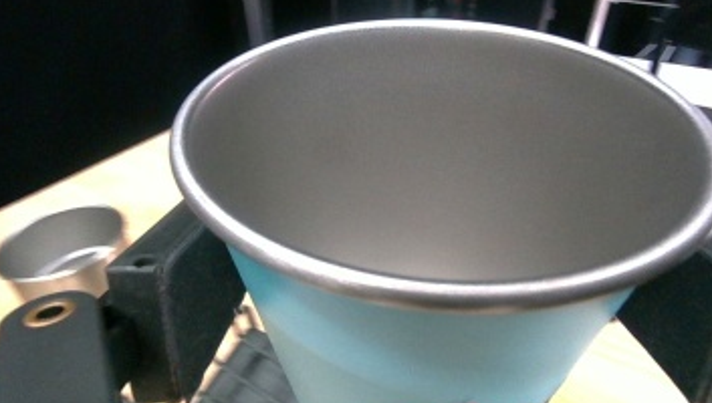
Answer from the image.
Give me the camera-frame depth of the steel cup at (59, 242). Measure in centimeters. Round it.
33cm
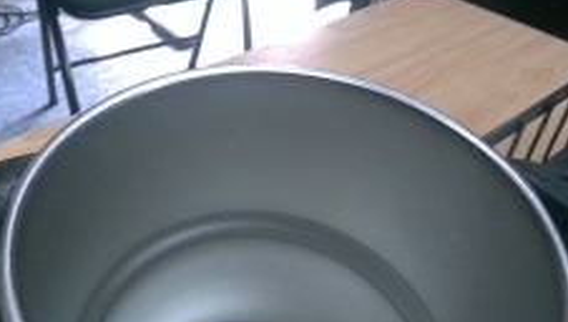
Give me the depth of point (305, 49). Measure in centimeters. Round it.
52cm
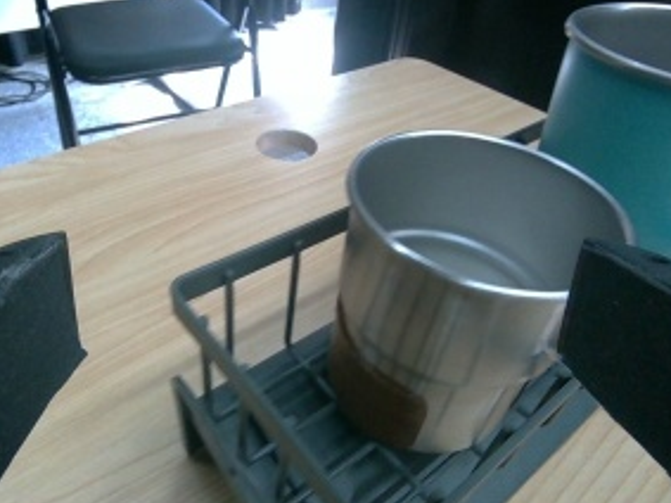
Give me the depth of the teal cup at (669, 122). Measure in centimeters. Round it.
17cm
